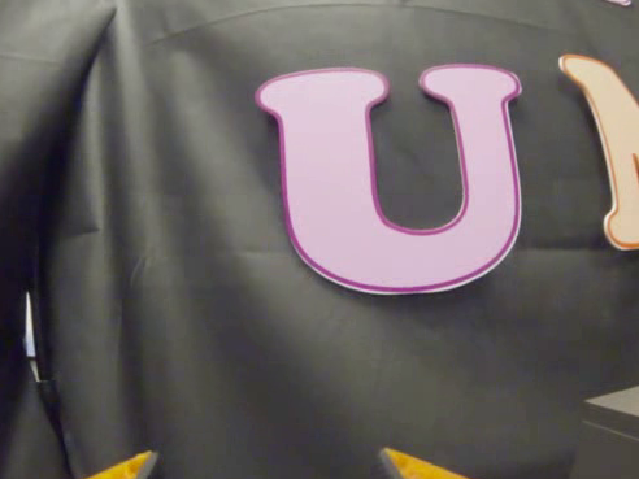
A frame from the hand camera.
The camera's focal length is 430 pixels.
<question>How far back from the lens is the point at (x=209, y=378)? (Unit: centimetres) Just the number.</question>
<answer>45.2</answer>
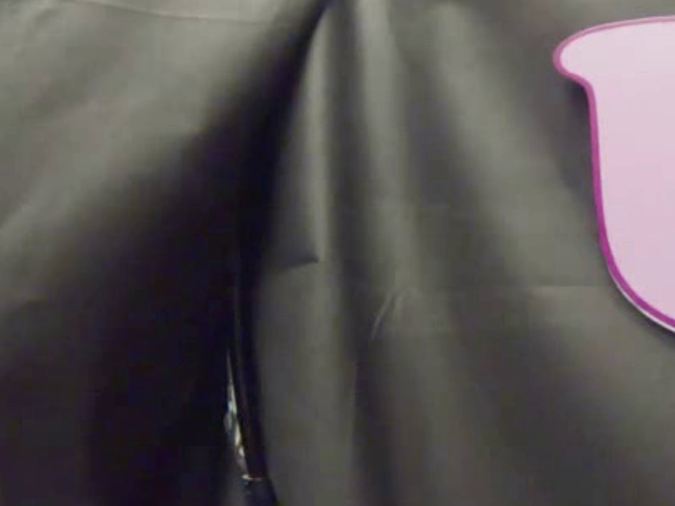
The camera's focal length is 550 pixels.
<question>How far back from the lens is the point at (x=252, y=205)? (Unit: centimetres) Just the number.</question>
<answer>43.4</answer>
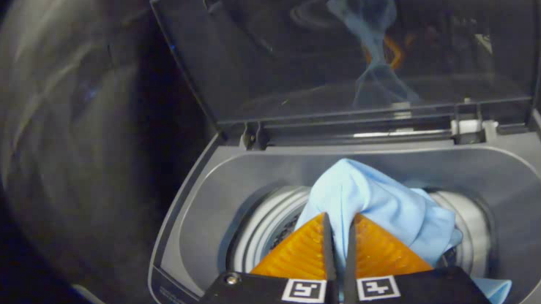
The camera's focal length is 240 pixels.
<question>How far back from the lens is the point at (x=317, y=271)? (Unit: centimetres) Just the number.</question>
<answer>8.7</answer>
